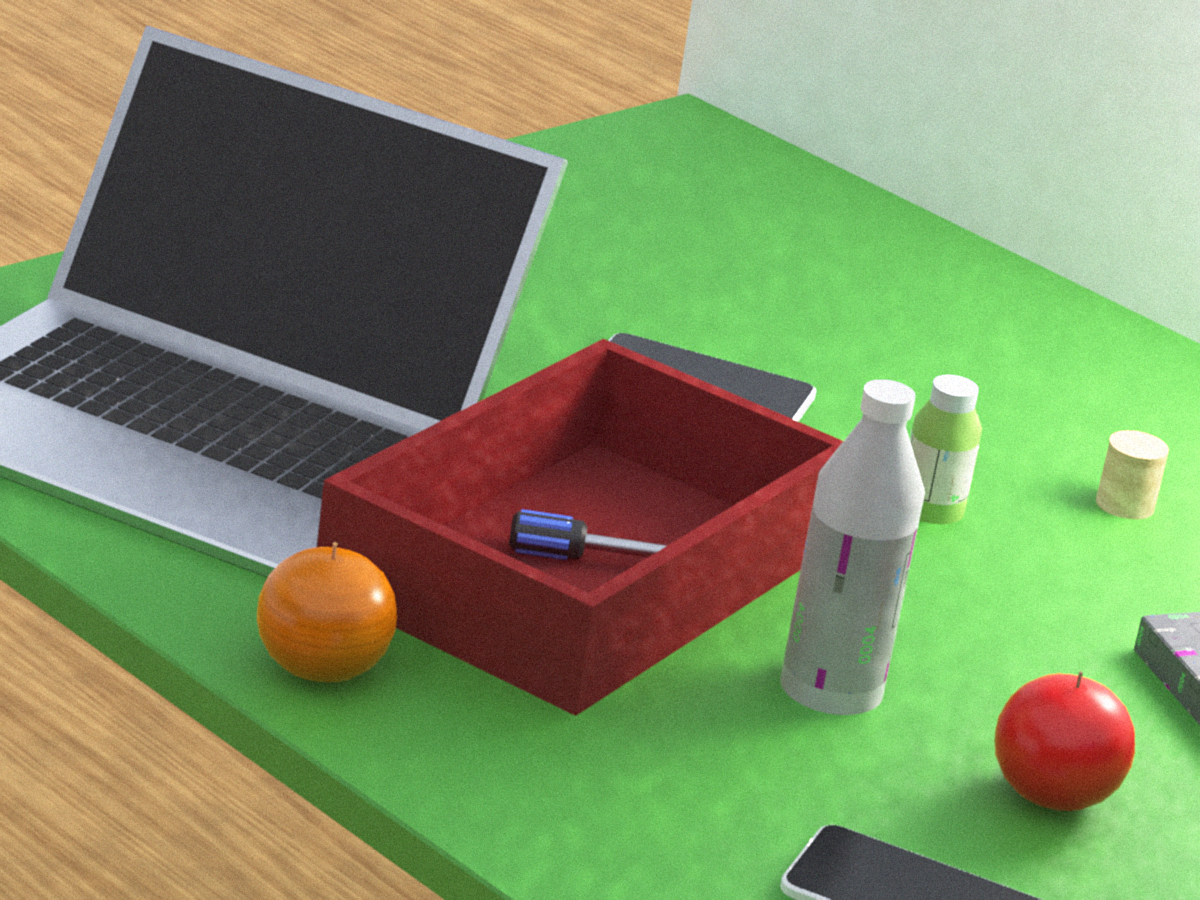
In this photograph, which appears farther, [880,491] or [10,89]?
[10,89]

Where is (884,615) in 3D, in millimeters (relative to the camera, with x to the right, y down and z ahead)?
(169, 98, 2049)

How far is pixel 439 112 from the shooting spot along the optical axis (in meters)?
5.259

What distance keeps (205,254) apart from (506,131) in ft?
9.468

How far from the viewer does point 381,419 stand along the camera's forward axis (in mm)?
2307

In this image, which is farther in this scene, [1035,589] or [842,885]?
[1035,589]

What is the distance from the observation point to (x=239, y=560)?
2.127m

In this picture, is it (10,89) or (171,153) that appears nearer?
(171,153)

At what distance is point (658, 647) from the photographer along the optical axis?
6.862ft

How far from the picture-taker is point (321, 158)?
7.709ft

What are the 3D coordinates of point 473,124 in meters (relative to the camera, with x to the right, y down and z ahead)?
(-0.192, -0.493, 5.236)

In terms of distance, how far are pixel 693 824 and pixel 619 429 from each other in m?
0.438

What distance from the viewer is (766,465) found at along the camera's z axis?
2.259 meters

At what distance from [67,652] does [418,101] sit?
68.45 inches

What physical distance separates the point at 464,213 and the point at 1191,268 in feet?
2.033

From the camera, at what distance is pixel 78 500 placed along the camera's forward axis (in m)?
2.167

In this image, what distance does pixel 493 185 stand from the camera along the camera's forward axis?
2308 mm
